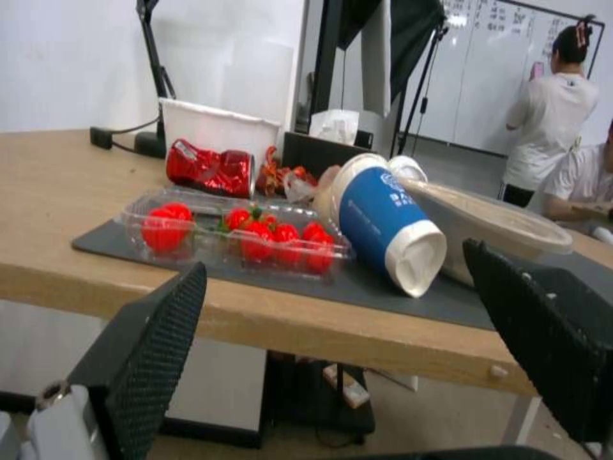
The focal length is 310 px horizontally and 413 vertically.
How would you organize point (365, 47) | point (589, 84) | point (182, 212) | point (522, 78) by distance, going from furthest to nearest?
point (522, 78) > point (589, 84) > point (365, 47) > point (182, 212)

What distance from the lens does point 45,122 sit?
31.56 inches

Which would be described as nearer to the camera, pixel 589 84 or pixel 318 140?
pixel 318 140

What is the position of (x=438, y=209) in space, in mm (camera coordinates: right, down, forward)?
(136, -21, 325)

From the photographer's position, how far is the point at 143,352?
0.075 m

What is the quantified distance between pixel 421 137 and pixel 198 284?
2.684 metres

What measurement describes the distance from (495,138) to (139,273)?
2.901 metres

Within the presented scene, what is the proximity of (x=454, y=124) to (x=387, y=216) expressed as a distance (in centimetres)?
256.9

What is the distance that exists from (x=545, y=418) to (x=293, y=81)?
1593 millimetres

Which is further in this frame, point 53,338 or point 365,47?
point 365,47

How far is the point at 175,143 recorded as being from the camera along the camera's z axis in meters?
0.446

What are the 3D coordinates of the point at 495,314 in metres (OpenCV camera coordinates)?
(0.061, 0.019, 0.101)

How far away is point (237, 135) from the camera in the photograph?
0.491m

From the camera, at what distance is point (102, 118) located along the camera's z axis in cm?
80.2

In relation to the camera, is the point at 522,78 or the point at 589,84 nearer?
the point at 589,84

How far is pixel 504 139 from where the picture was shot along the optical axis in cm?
252.8

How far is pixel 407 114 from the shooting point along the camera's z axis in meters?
2.475

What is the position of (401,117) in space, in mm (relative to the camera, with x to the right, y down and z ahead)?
(759, -719, 2499)

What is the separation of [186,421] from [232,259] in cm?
92.7

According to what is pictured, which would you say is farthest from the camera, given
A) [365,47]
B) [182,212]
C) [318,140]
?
[365,47]

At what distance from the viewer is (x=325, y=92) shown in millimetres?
933

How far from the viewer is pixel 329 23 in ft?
2.922

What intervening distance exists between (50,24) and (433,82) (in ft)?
7.865
